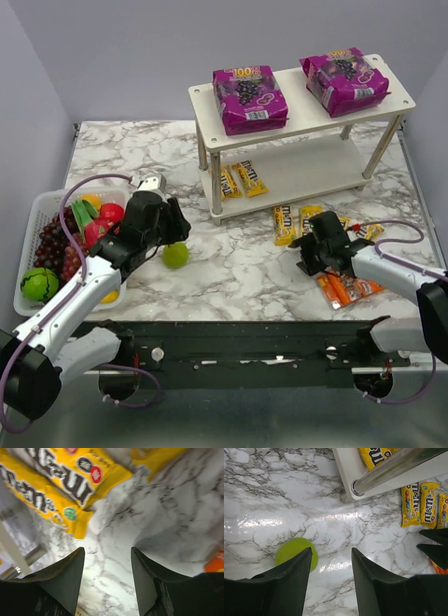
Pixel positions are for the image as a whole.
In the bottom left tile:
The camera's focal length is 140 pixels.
Are my fingertips within 0.19 m of the orange pack @ column 215, row 565? Answer yes or no.
Yes
